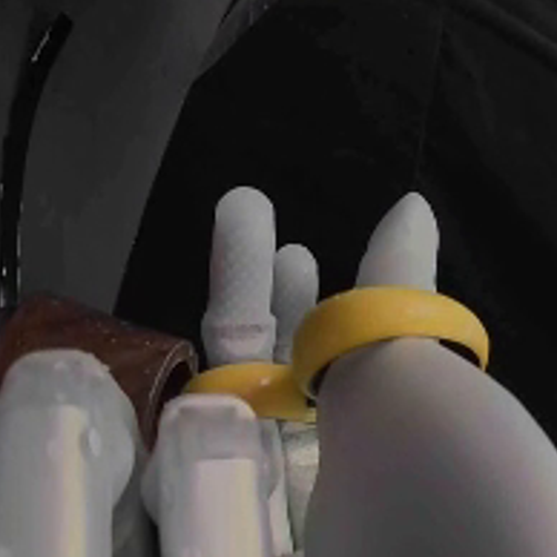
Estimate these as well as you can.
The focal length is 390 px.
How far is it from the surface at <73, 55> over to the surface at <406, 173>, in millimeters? The distance is about 633 millimeters.
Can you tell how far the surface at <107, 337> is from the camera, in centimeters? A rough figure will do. I'd say 21 centimeters.
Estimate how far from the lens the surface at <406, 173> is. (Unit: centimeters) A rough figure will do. Approximately 73 centimeters.
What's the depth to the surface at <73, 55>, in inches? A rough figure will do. 9 inches, roughly.
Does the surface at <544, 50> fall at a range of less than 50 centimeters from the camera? no
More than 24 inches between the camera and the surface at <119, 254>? no
